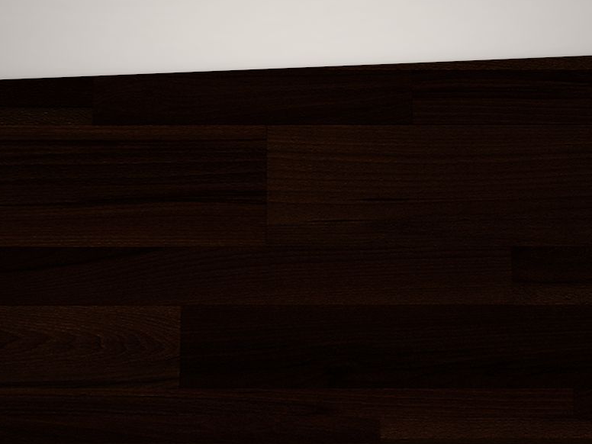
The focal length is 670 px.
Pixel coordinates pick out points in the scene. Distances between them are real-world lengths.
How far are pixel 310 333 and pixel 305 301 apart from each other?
0.9 inches

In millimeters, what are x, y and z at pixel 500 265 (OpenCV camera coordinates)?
(143, 30, 476)

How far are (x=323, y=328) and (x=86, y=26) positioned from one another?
27 centimetres

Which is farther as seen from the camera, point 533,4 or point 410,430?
point 410,430

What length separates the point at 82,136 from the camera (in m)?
0.48

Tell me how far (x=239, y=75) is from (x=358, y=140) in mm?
99

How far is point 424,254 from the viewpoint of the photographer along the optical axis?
0.48 m

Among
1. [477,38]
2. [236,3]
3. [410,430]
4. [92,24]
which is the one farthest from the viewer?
[410,430]

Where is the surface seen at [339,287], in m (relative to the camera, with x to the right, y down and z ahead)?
(0.03, 0.04, 0.48)

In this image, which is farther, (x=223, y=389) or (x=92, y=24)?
(x=223, y=389)

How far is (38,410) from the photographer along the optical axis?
477mm

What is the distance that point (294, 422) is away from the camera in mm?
476

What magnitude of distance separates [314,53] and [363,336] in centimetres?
22

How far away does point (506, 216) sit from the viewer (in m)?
0.48

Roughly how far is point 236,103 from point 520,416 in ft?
0.96

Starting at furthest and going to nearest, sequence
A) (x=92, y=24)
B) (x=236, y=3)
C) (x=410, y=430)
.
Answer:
(x=410, y=430), (x=92, y=24), (x=236, y=3)

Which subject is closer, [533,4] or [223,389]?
[533,4]

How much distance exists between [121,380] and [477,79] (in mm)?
327

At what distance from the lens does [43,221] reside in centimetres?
48

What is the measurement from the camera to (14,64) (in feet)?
1.11

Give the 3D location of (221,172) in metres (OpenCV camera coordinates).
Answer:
(-0.05, -0.04, 0.48)

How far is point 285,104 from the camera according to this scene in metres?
0.48

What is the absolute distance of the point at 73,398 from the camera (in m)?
0.48
